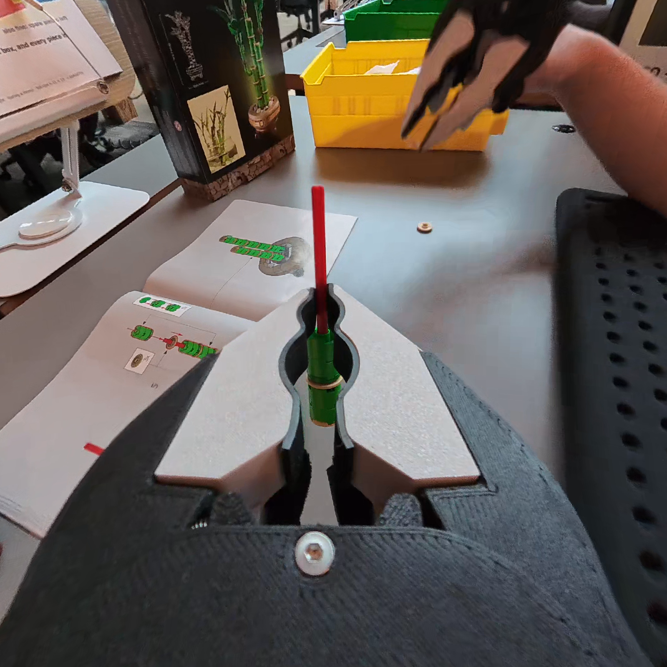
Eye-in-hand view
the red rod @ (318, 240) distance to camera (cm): 12.9
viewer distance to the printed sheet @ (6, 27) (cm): 28.8
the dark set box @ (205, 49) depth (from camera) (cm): 35.8
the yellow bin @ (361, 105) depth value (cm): 48.0
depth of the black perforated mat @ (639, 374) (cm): 23.8
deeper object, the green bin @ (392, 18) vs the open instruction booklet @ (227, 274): green bin
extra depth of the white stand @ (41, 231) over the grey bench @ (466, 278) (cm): 6.5
